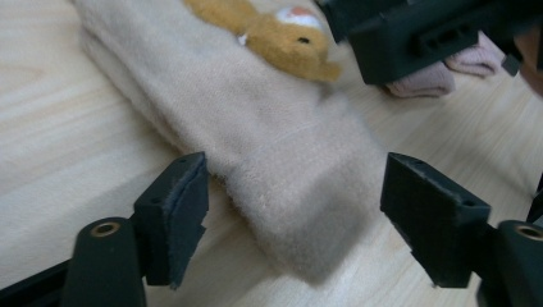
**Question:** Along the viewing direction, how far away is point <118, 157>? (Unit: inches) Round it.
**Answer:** Around 5 in

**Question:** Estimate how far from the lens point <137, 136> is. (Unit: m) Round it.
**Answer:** Around 0.13 m

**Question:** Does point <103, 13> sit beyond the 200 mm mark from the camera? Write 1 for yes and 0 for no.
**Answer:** 0

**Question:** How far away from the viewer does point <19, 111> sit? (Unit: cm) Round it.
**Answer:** Around 11 cm

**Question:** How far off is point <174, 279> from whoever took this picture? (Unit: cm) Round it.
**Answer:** Around 7 cm

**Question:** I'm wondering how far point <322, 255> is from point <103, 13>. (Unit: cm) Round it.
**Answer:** Around 14 cm

